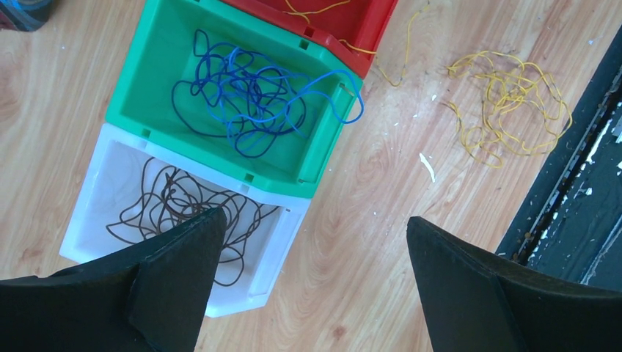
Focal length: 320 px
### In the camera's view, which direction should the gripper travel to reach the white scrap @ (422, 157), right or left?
right

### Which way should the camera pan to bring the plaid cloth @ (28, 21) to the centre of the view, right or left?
left

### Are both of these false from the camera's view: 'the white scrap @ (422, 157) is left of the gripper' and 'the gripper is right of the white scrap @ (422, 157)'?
yes

